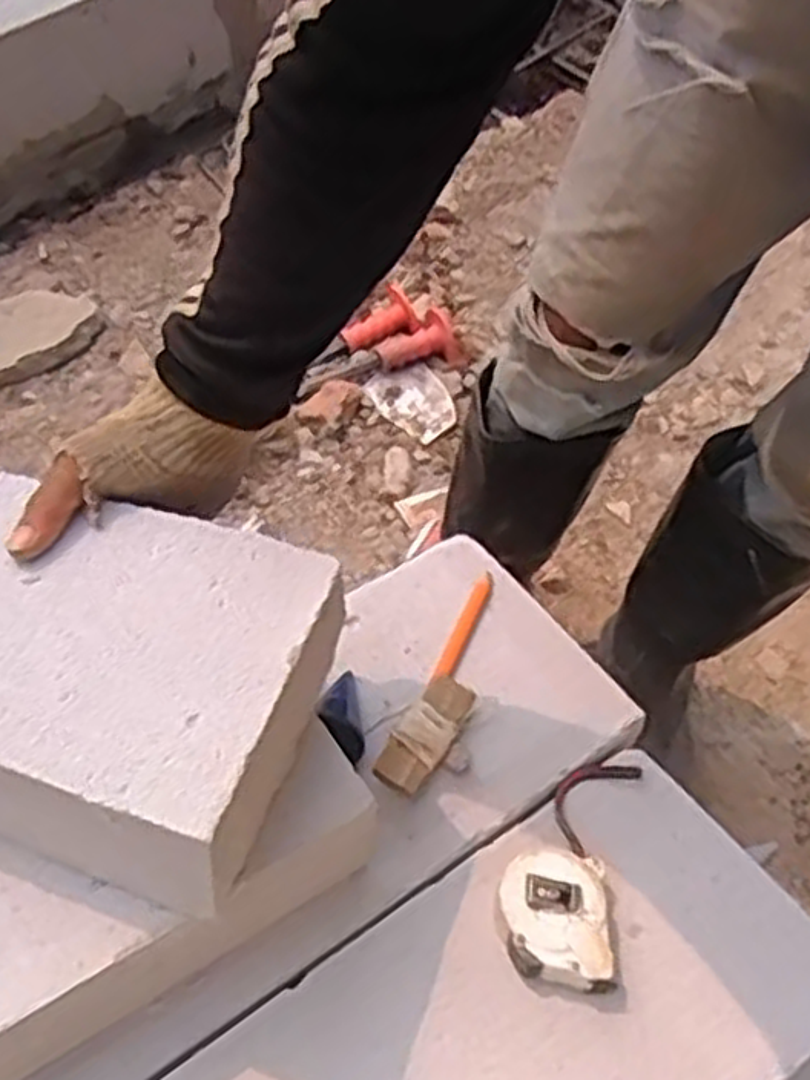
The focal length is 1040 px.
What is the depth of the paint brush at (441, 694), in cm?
70.8
